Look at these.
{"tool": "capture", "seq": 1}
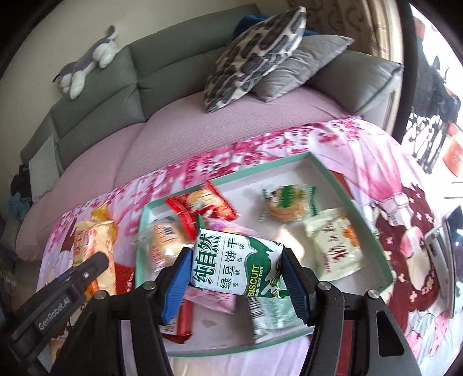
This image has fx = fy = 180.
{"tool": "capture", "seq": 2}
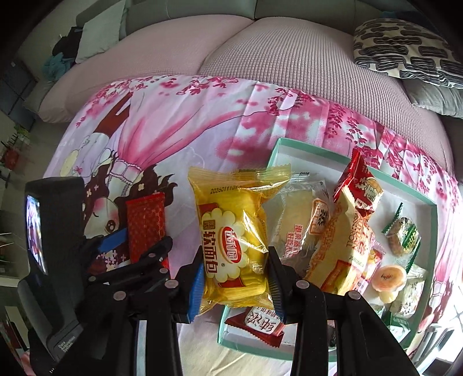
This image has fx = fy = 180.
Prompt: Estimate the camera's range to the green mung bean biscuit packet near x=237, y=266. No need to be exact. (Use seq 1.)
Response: 0.11 m

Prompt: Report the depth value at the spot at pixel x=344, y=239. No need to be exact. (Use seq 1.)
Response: 0.17 m

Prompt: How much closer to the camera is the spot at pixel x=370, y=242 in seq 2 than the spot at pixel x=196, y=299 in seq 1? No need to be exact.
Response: 0.05 m

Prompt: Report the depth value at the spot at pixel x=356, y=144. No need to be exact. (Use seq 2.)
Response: 0.21 m

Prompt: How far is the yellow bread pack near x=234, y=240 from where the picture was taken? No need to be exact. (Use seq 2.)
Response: 0.10 m

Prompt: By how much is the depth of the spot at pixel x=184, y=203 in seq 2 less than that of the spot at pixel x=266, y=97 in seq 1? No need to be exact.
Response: 0.23 m

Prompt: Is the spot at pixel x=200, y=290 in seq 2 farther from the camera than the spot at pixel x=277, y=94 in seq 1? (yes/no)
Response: no

